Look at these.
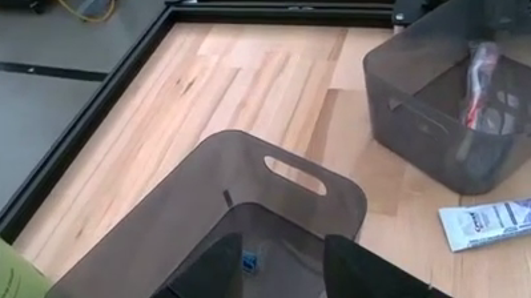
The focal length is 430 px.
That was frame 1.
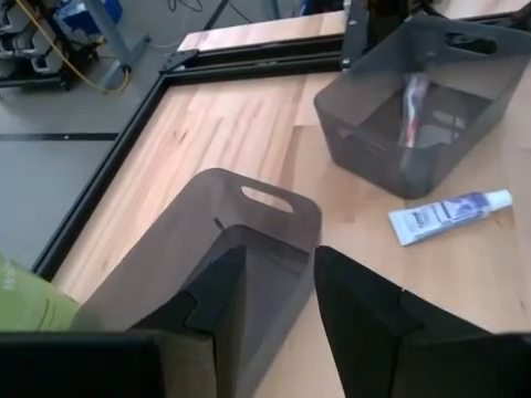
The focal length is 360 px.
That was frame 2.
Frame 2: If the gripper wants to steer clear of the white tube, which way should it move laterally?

Left.

